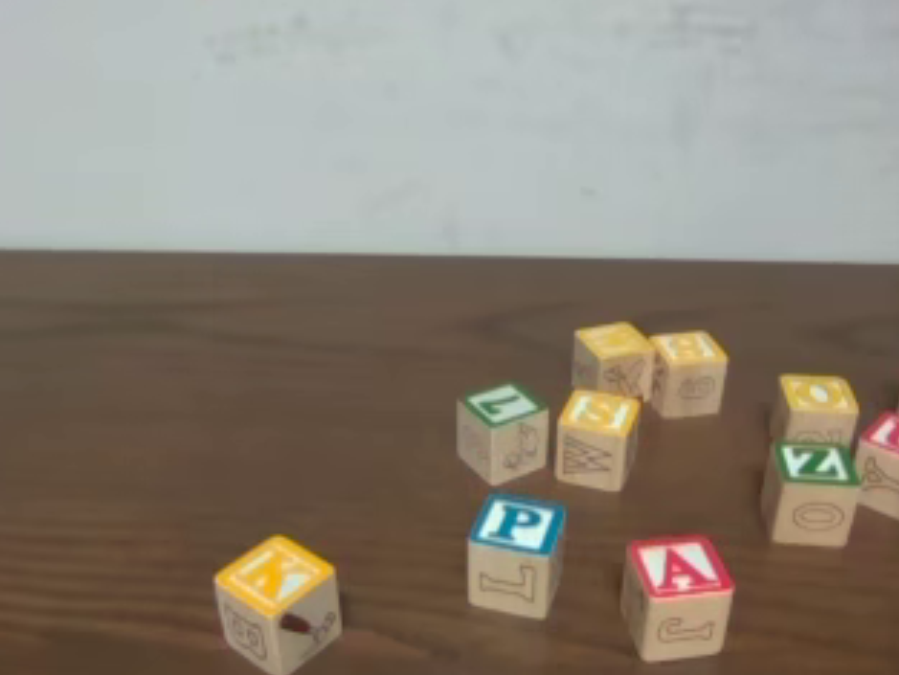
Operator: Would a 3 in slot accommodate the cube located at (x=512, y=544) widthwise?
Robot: Yep
